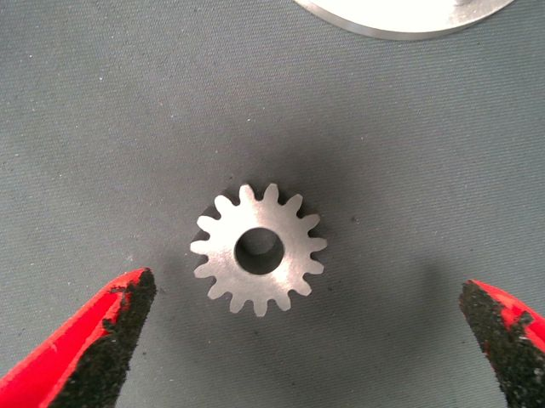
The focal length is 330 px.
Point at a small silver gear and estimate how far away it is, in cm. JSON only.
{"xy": [252, 214], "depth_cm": 9.9}
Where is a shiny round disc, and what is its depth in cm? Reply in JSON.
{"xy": [381, 19], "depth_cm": 11.6}
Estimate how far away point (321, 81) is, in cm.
12.1
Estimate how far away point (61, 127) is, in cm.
11.4
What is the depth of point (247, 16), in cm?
11.6
